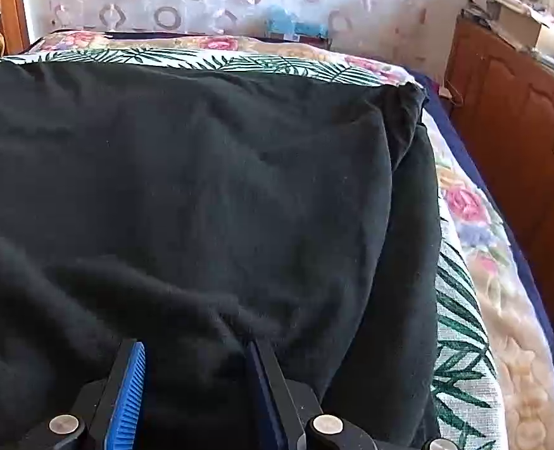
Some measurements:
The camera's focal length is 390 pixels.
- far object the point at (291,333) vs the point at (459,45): the point at (459,45)
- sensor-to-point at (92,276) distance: 12.9 centimetres
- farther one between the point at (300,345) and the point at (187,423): the point at (300,345)
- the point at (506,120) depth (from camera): 133.6 centimetres
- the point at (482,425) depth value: 10.3 centimetres
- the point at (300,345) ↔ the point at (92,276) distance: 7.8 centimetres
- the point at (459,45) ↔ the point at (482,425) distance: 210.6 centimetres
